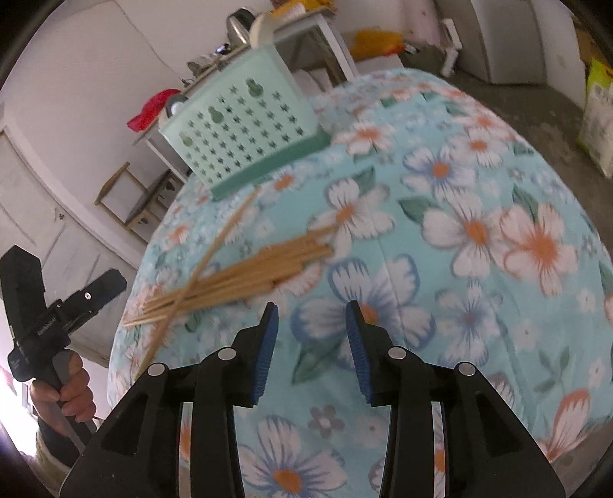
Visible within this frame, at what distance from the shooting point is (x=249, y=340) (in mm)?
87

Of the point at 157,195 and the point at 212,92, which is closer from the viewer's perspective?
the point at 212,92

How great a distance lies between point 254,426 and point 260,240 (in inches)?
5.62

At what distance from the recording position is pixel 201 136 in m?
0.24

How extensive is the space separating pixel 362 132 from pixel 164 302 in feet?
0.90

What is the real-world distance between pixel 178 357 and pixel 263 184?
188 millimetres

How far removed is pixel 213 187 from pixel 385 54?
5.427ft

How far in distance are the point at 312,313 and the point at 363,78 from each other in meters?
0.46

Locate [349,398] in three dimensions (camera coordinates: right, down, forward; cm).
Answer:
(1.7, 6.9, 9.3)

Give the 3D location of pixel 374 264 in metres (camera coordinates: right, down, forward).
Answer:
(0.035, 0.007, 0.133)

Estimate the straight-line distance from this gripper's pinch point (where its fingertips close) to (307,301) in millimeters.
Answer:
13

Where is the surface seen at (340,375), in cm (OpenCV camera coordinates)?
(1.3, 6.1, 10.3)

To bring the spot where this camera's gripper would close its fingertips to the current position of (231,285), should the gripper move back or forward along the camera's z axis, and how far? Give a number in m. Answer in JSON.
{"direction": "forward", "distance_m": 0.046}

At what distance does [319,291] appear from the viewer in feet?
0.46

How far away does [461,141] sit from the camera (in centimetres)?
16.6

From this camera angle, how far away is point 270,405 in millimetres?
106

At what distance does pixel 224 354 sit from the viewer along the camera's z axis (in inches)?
2.97

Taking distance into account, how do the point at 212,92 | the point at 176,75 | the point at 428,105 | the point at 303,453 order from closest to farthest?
the point at 303,453
the point at 212,92
the point at 428,105
the point at 176,75

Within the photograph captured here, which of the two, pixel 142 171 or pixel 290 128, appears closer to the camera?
pixel 290 128

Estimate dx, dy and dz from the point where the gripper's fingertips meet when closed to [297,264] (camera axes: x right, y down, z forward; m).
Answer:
(-0.012, -0.028, 0.030)

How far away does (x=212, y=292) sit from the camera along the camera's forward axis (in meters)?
0.18

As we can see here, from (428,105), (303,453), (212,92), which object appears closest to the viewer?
(303,453)

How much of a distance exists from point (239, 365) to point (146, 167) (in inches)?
77.96

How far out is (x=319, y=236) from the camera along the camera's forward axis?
0.17m

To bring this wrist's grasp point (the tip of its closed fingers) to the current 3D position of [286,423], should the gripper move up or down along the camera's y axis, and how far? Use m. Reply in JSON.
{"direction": "down", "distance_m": 0.051}

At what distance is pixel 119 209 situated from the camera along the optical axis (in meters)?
1.20

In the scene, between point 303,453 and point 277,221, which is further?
point 277,221
